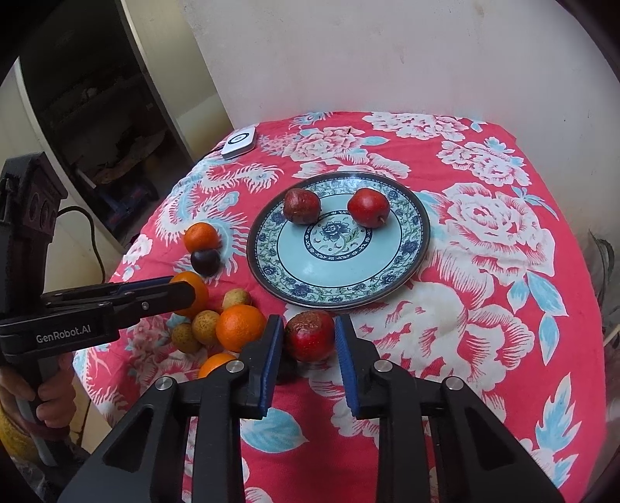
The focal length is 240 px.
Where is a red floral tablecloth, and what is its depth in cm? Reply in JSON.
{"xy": [484, 310], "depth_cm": 12.7}
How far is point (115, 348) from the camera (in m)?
0.180
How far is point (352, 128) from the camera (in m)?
0.332
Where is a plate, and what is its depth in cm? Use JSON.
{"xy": [403, 271], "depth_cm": 15.1}
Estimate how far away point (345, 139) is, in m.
0.311
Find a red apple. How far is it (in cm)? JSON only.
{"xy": [310, 336], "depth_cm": 12.0}
